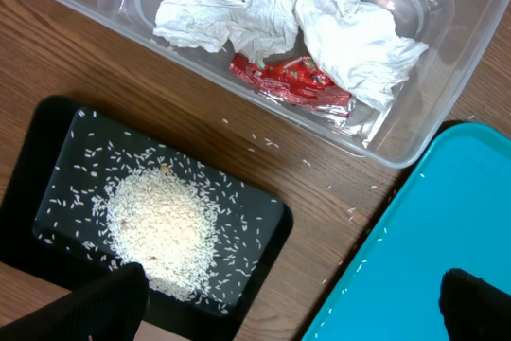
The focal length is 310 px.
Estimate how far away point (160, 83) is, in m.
0.324
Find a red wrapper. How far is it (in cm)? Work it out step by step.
Pixel: (290, 80)
Edge pixels: (233, 60), (351, 96)
Apparent size = √((351 − 233)² + (96 − 60)²) = 123 px
True size ≈ 11.8 cm
Depth = focal length × true size / apparent size = 310 × 11.8 / 123 = 29.7 cm
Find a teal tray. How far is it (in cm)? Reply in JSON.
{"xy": [490, 216], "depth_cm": 35.8}
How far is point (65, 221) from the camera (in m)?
0.344
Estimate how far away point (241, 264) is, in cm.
36.1
